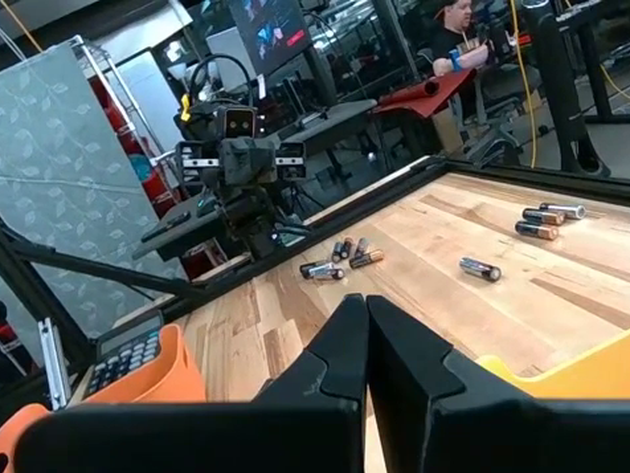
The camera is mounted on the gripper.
**To center the gripper on the small battery at 528,229, go left or right?**
right

**How far must I push the gripper forward so the fingertips line up with the small battery at 528,229? Round it.**
35 centimetres

